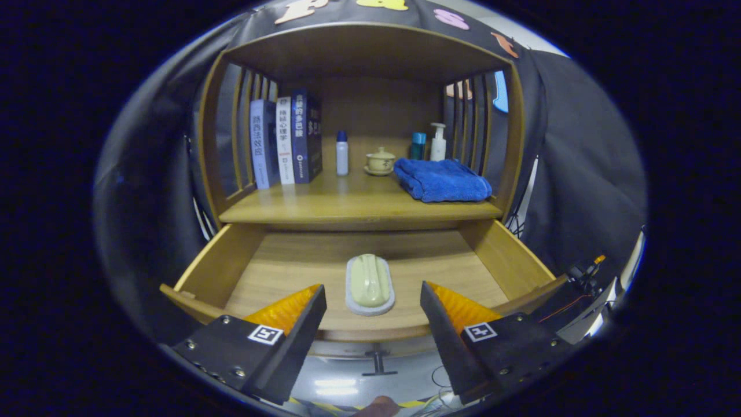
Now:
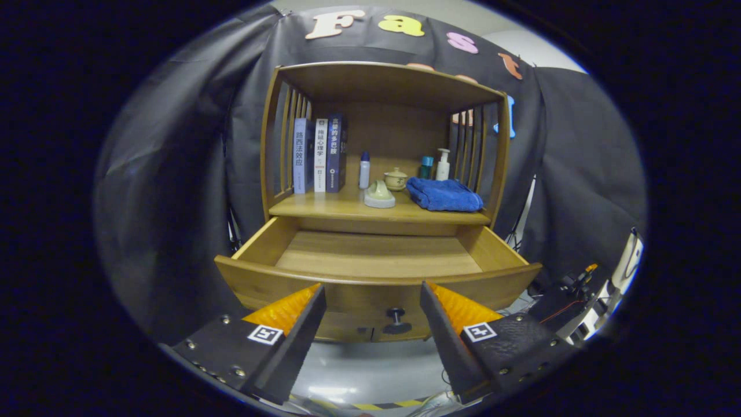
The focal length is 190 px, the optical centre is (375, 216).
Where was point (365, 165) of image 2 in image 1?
[342, 147]
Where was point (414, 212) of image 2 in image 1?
[405, 206]
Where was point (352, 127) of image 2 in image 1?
[327, 106]
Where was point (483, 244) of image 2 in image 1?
[493, 242]
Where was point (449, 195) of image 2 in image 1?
[449, 180]
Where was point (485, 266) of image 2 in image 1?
[496, 270]
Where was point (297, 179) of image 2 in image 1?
[258, 171]
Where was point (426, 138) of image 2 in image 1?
[416, 113]
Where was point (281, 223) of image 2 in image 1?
[238, 231]
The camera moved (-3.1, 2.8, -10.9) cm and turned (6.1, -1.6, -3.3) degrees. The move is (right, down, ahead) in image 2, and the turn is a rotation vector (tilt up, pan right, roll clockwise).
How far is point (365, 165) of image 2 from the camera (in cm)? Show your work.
Match in image 1: (342, 147)
Lens distortion: too large to triangulate
Depth by eye: about 59.0 cm
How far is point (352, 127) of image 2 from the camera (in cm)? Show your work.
Match in image 1: (327, 106)
Lens distortion: too large to triangulate
Depth by eye: about 62.6 cm
